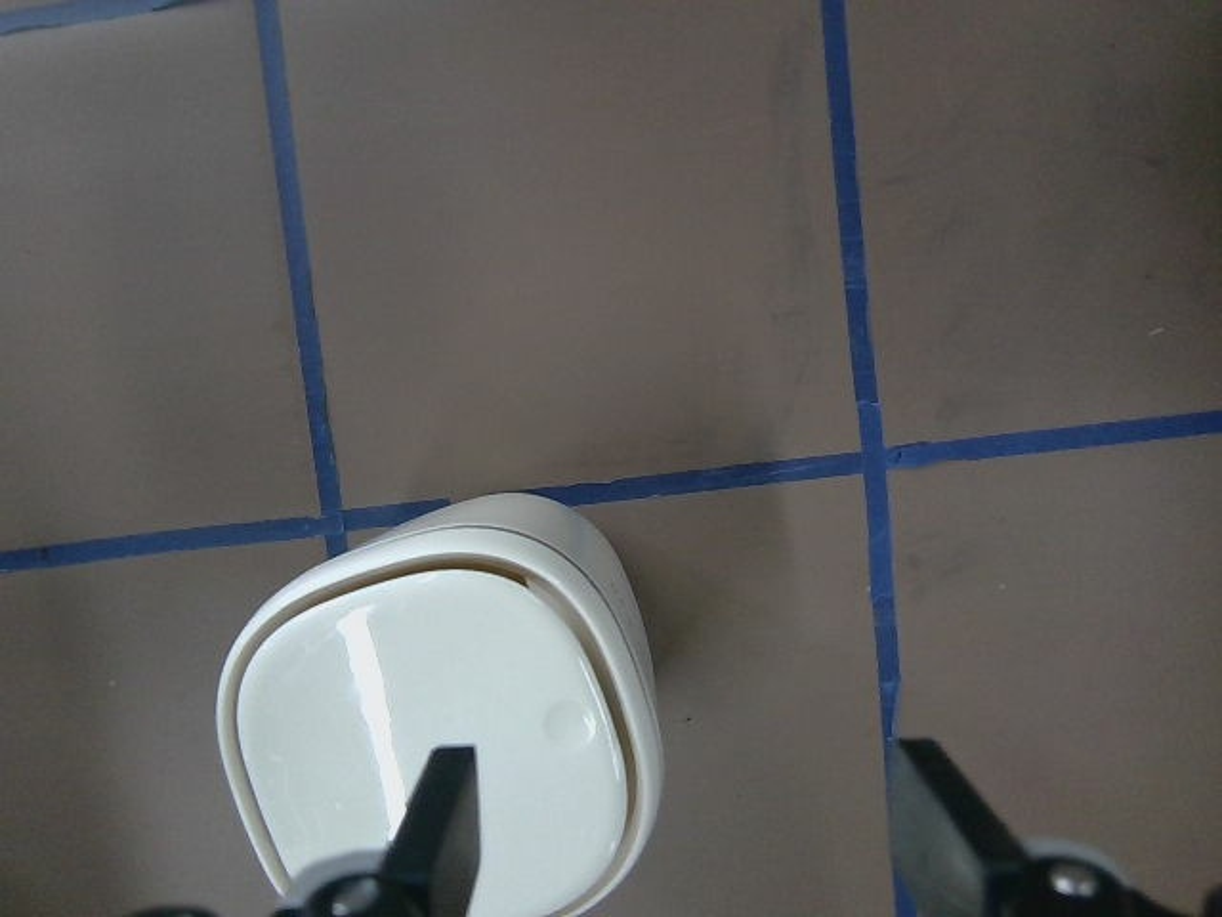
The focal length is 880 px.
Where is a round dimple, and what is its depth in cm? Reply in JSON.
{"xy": [569, 726], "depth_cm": 26.4}
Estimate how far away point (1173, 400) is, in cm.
38.4
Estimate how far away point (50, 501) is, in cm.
40.0
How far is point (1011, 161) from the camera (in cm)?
37.5
